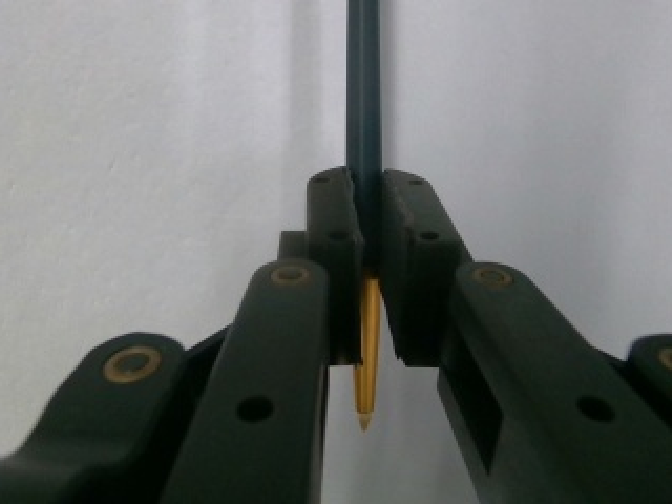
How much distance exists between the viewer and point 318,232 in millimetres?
87

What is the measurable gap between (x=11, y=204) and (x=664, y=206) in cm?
18.9

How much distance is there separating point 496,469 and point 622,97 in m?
0.11

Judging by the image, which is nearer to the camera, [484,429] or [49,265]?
[484,429]

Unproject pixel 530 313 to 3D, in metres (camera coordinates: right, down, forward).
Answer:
(0.030, 0.010, 0.070)

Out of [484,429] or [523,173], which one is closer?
[484,429]

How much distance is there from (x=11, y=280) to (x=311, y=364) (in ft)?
0.39

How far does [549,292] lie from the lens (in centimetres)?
13.4

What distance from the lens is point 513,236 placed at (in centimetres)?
13.2

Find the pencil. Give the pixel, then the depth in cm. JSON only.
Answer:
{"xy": [364, 95], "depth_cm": 10.9}

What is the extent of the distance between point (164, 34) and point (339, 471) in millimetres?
137

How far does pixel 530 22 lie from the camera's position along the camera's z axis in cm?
12.5

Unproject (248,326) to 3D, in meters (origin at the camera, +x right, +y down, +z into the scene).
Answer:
(-0.013, 0.011, 0.067)

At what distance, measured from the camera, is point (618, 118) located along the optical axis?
0.13m

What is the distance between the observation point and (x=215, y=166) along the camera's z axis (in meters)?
0.13

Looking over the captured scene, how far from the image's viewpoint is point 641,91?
0.13m

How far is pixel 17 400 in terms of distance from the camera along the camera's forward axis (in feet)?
0.45
